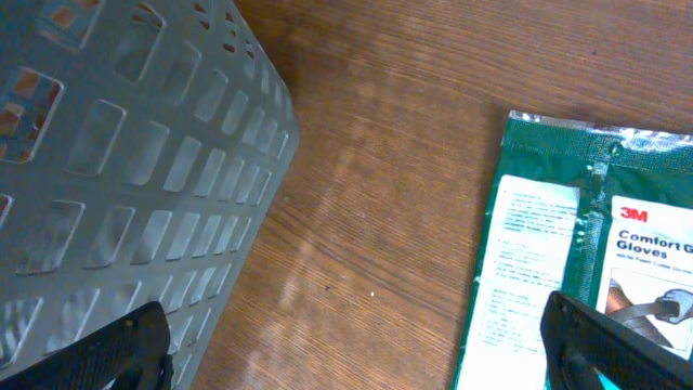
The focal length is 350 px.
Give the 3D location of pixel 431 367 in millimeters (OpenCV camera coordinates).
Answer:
(62, 126, 255)

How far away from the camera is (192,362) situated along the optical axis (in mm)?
278

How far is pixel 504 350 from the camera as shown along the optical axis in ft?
0.767

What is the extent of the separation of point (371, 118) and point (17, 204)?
235mm

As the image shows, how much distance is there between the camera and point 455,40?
28.7 centimetres

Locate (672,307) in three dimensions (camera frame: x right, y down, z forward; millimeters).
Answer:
(195, 67, 208)

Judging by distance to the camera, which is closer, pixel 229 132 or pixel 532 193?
pixel 229 132

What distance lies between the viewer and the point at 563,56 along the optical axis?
0.263 metres

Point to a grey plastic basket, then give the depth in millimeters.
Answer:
(109,163), 129 millimeters

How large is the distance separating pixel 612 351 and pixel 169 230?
0.177 m

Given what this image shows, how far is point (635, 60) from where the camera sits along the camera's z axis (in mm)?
250

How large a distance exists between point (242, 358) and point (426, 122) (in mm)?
248

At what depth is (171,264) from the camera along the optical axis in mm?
188

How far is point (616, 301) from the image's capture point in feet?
0.709

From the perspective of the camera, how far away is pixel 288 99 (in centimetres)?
26.0

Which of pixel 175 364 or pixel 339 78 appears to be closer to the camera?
pixel 175 364

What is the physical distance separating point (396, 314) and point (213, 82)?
0.203 meters

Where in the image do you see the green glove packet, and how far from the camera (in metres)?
[585,249], 0.227 metres

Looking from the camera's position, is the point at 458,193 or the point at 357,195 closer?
the point at 458,193
